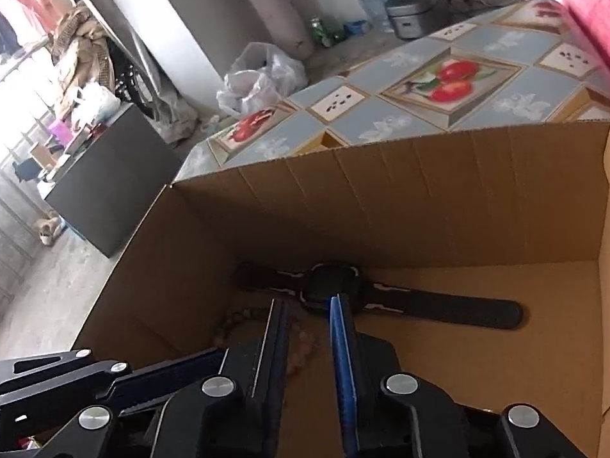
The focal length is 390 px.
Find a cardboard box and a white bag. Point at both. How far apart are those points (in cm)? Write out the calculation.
Cardboard box: pixel (538, 216), depth ≈ 19.6 cm
White bag: pixel (264, 75), depth ≈ 165.2 cm
Gap in the image plane ≈ 69.6 cm
Depth gap = 165.2 - 19.6 = 145.6 cm
Distance = sqrt(gap in the image plane^2 + depth gap^2) = sqrt(69.6^2 + 145.6^2) = 161.4 cm
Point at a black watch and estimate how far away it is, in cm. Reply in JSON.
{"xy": [314, 286], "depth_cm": 28.6}
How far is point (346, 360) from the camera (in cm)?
8.8
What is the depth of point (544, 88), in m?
0.323
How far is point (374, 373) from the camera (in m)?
0.086
